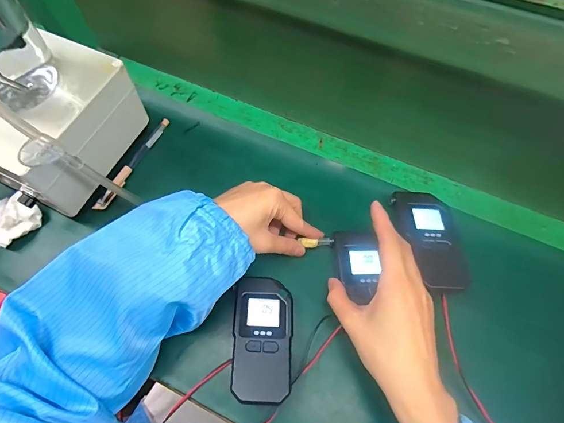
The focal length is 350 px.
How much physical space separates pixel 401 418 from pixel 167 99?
1.481ft

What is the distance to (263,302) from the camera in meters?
0.35

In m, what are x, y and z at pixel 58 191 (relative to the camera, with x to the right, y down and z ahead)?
(-0.232, -0.020, 0.346)

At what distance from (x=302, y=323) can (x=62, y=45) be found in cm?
37.8

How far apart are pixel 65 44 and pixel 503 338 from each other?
23.33 inches

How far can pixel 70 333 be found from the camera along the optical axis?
0.29m

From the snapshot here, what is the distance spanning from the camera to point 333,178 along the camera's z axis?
43.2 centimetres

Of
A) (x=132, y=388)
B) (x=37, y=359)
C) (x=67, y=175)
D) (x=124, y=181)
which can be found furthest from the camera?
(x=124, y=181)

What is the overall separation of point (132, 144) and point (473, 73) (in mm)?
509

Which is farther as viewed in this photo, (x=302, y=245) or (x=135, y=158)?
(x=135, y=158)

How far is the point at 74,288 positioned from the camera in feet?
1.00

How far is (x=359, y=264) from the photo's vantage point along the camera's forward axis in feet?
1.20

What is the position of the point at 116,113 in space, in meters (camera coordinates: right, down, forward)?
(-0.184, -0.109, 0.378)

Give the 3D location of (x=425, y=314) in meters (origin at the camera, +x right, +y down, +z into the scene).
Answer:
(0.119, 0.087, 0.292)

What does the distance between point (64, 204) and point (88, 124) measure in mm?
90

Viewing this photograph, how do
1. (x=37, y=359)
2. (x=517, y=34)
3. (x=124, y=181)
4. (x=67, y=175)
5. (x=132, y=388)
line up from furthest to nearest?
(x=517, y=34)
(x=124, y=181)
(x=67, y=175)
(x=132, y=388)
(x=37, y=359)

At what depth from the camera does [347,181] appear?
0.43m

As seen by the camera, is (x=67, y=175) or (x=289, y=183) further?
(x=289, y=183)

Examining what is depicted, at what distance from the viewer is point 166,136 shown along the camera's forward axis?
1.481ft

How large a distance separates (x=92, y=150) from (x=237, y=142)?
16.9 cm

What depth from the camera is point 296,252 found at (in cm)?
37.8

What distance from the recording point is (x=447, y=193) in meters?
0.42

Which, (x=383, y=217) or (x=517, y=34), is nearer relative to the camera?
(x=383, y=217)
